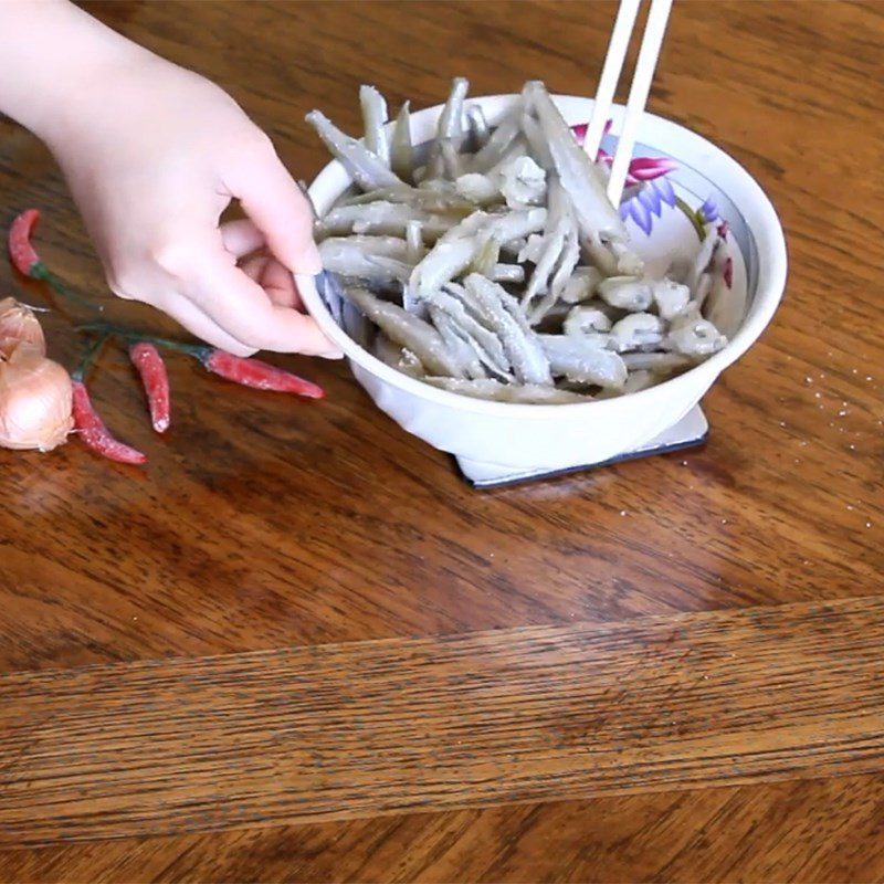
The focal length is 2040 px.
How far is the red chili pepper at [258, 374] from me, looking through this camera in centimeters? Digits only. 83.9
How far is the white ceramic bowl from me, looking through this camera in centimeters? Digits only. 74.6
How far is the point at [188, 138] from me, looking through this camera in centimeters? Digits only. 75.3
How far is the point at [218, 483] from me, looking through this camera in centimeters? Digits only. 80.9
How far is the point at [761, 738] from me, looking through this camera in centimeters? Digits only. 72.8
